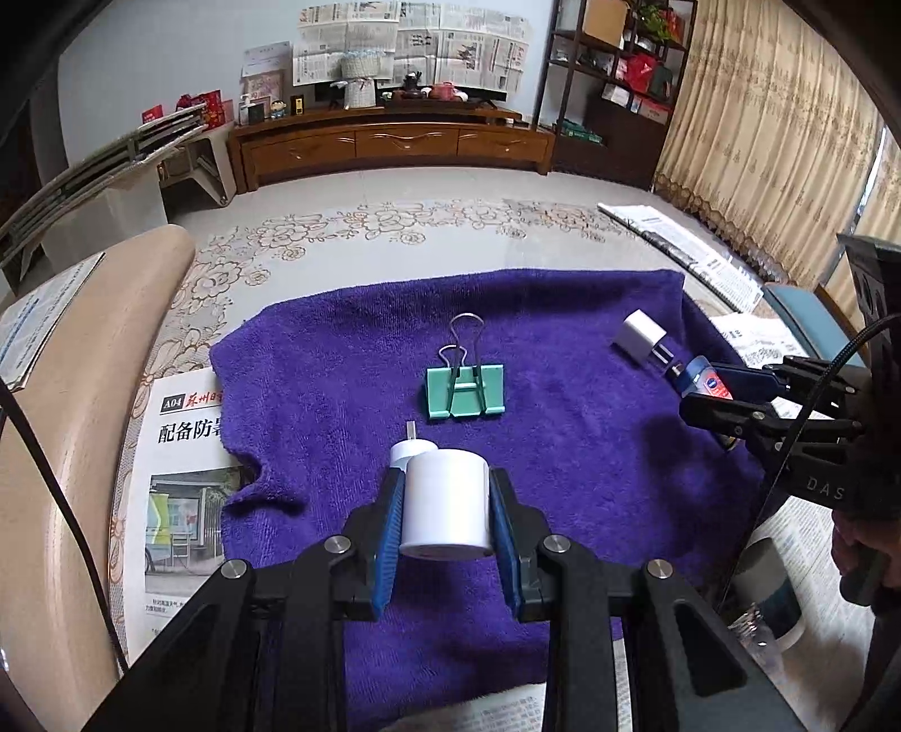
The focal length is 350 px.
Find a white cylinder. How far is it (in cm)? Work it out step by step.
Position in the image: (445, 489)
Opposite edges: (403, 504), (488, 504)
Apparent span = 488 - 403 = 85 px
Physical span ≈ 2.5 cm
Depth = focal length × physical span / apparent span = 350 × 2.5 / 85 = 10.3 cm
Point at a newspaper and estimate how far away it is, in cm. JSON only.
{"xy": [183, 473], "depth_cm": 15.2}
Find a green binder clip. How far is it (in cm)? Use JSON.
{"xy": [461, 389], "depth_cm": 18.1}
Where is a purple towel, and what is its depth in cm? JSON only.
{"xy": [320, 377], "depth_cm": 18.4}
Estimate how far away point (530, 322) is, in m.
0.236
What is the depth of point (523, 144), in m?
1.616
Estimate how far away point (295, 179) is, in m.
1.491
